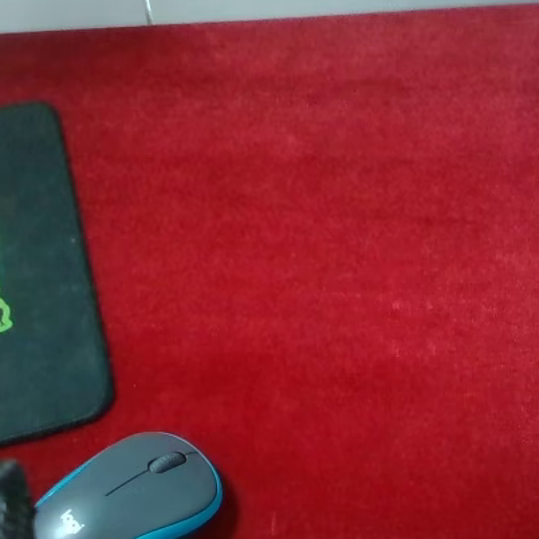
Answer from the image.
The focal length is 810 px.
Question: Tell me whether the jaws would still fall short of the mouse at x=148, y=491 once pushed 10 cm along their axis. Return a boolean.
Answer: True

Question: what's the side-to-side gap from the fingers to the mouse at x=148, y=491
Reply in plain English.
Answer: I need to move sideways to line up with the mouse at x=148, y=491, and the move is 7.1 cm to the left.

